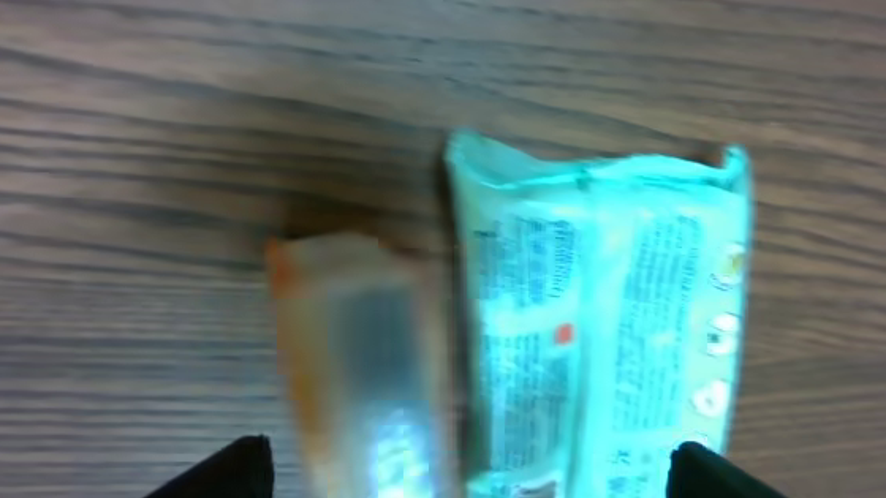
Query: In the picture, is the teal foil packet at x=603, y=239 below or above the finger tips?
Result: above
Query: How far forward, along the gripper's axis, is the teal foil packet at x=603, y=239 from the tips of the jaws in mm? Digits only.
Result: 43
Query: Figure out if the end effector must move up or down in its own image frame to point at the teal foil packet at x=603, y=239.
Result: up
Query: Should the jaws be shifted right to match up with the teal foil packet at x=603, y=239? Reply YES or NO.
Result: YES
